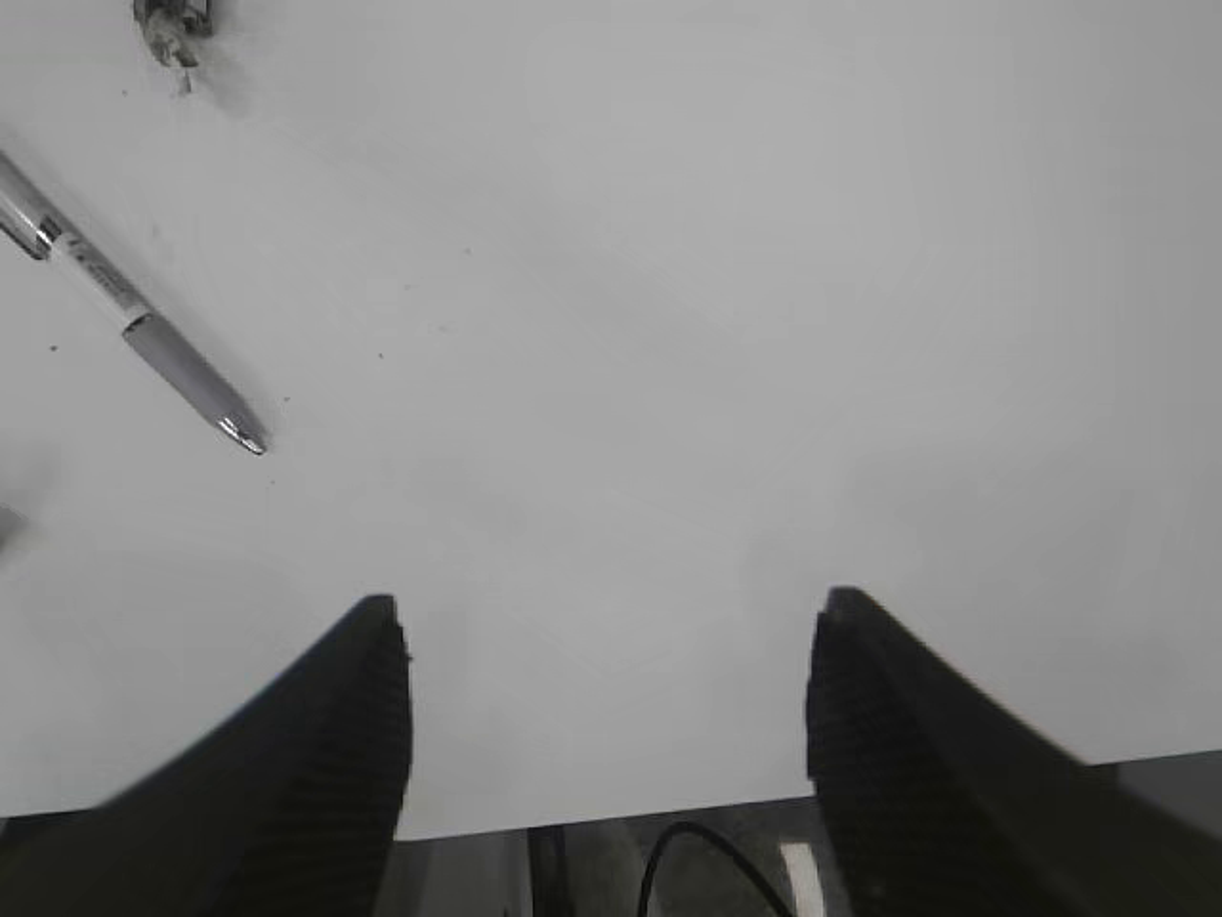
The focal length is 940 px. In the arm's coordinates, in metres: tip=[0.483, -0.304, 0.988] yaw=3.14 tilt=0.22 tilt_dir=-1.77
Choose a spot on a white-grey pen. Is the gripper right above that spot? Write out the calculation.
White-grey pen: pixel (31, 220)
Where the gripper would land: (567, 377)
Gap right in the image ≈ -0.164 m
Gap up in the image ≈ 0.051 m
Image right, in the arm's axes = (cos(yaw), sin(yaw)) = (cos(3.14), sin(3.14)) = (-1.000, 0.002)
Image up, in the arm's axes = (-sin(yaw), cos(yaw)) = (-0.002, -1.000)
Move = gap right · image right + gap up · image up = -0.164 · (-1.000, 0.002) + 0.051 · (-0.002, -1.000) = (0.164, -0.051) m
Target = tip + move = (0.483, -0.304) + (0.164, -0.051) = (0.647, -0.355) m
Length of the move = √(0.164² + (-0.051)²) = 0.172 m
Lined up (within 0.02 m)? 0.172 ≥ 0.02, so no
